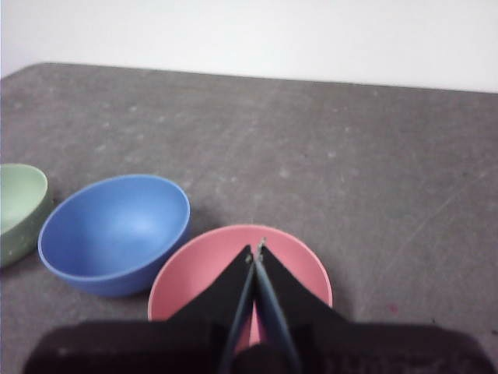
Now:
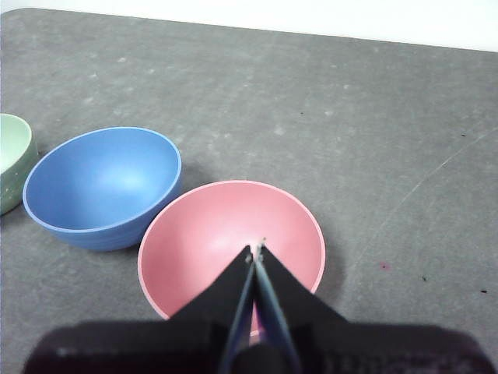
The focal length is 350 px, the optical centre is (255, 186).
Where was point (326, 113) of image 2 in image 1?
[329, 155]
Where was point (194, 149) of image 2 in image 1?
[202, 193]
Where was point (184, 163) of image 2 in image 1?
[193, 207]
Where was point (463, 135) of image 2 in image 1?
[464, 174]
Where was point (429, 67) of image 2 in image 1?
[426, 108]
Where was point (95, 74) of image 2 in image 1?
[108, 123]
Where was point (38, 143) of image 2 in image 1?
[53, 191]
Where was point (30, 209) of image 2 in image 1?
[45, 257]
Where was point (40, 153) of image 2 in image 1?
[55, 201]
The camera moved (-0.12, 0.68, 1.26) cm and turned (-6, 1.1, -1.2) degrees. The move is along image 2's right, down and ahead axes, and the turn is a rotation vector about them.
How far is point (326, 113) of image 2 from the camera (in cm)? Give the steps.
Same point in image 1: (329, 155)
Lens distortion: small
Corrected for the turn = (329, 155) rotated by (6, -1.1, 1.2) degrees = (324, 119)
Parallax in y = 119 - 113 = 6 px, too small to triangulate
Depth ~ 53.9 cm
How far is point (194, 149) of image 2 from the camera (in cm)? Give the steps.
Same point in image 1: (202, 193)
Lens distortion: small
Corrected for the turn = (202, 193) rotated by (6, -1.1, 1.2) degrees = (195, 155)
Parallax in y = 155 - 149 = 6 px, too small to triangulate
Depth ~ 48.4 cm
